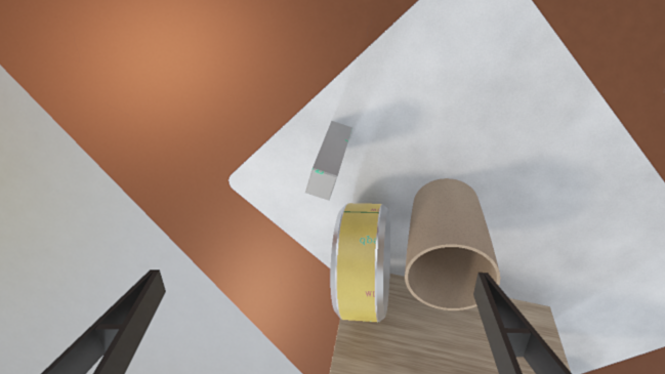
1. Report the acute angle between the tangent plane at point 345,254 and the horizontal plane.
49°
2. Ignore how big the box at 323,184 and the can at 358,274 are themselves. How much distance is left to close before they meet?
1 inch
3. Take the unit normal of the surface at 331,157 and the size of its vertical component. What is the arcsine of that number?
0°
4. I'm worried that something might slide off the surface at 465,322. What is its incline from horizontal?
90°
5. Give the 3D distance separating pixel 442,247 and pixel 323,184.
5 inches
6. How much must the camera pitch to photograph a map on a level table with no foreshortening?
36°
